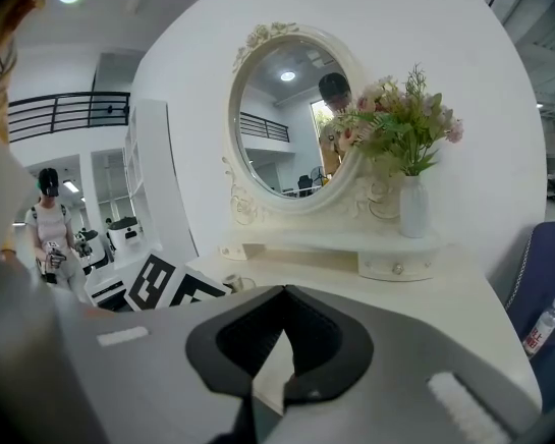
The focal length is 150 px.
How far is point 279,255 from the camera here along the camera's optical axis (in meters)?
0.555

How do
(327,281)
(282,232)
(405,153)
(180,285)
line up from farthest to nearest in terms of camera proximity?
(282,232)
(327,281)
(405,153)
(180,285)

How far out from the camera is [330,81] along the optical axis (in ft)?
1.044

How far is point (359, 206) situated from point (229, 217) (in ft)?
1.857

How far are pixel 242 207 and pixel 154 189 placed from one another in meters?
0.776

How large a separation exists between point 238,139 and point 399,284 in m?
0.700

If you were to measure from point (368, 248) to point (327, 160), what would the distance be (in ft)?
0.893

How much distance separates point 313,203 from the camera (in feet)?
1.482

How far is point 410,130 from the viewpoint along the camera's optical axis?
187 mm

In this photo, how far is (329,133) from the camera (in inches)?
14.97

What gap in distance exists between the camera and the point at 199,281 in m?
0.132

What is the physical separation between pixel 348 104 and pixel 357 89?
4.7 cm

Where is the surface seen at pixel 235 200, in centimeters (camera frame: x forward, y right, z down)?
(64.2, -18.0, -9.3)

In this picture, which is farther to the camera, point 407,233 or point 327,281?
point 327,281

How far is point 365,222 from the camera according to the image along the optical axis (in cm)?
38.5

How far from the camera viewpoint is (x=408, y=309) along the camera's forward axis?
202mm

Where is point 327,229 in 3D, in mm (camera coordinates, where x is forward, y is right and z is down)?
(453, 152, 24)

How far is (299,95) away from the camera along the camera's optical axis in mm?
386

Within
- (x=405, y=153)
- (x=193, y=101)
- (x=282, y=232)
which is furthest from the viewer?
(x=193, y=101)

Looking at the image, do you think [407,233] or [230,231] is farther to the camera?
[230,231]

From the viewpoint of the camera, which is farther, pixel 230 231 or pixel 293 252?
pixel 230 231

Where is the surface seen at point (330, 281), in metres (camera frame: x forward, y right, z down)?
(0.350, 0.127, 0.146)

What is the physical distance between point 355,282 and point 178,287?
34.2 centimetres
